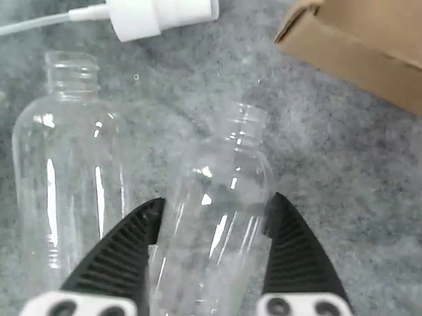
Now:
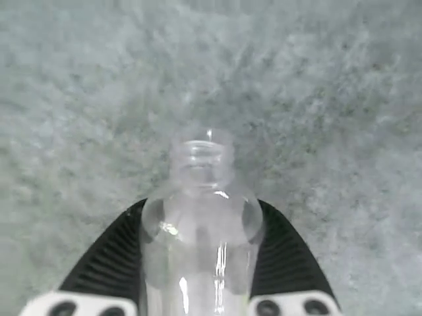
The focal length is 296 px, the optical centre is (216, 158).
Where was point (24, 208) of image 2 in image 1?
out of view
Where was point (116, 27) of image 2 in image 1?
out of view
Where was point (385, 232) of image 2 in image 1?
out of view
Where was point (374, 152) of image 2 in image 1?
out of view
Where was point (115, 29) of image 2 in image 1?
out of view
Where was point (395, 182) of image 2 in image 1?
out of view
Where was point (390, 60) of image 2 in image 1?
out of view
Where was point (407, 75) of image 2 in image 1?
out of view
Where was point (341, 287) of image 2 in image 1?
out of view
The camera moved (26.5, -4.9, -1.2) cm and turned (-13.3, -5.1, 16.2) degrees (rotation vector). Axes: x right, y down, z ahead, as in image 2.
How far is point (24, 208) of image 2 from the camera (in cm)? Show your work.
Same point in image 1: out of view, so can't triangulate
Depth: about 14.1 cm
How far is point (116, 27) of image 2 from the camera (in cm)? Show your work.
Same point in image 1: out of view, so can't triangulate
Depth: about 10.3 cm
